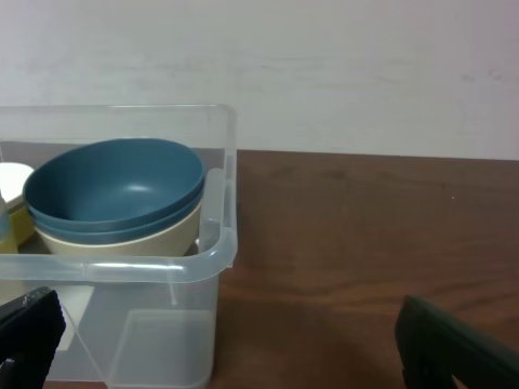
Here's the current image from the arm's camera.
Input: Range to the blue bowl at pixel column 115, row 189?
Output: approximately 0.401 m
Input: distance gripper fingertips→the container at pixel column 217, row 254?
Output: approximately 0.071 m
Input: Is the blue bowl at pixel column 115, row 189 found on the right side of the jaws from the camera's view? (yes/no)
Output: no
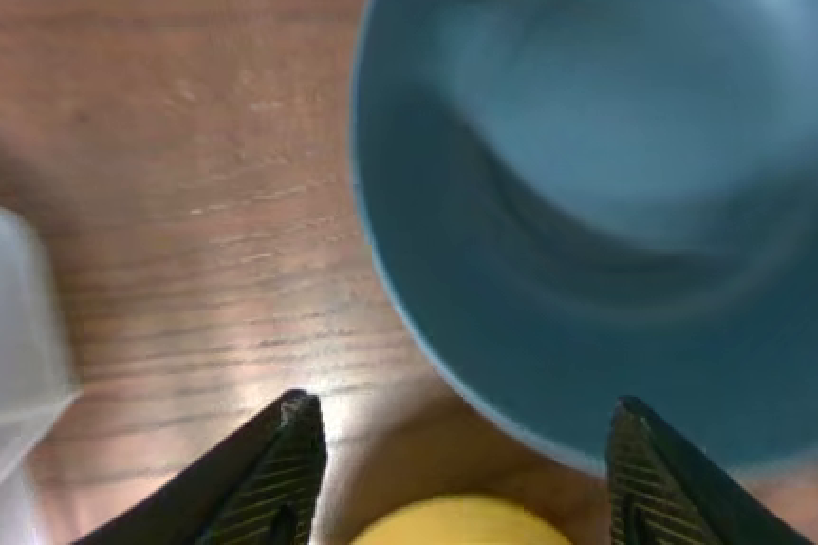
Input: Range to the yellow bowl at pixel column 464, row 534?
Output: approximately 0.183 m
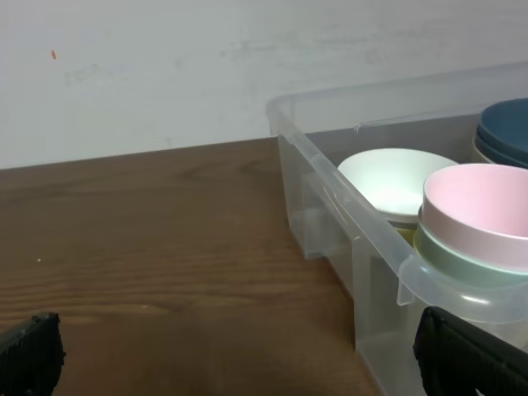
Input: Range to the pink cup at pixel column 509, row 208?
Output: approximately 0.206 m
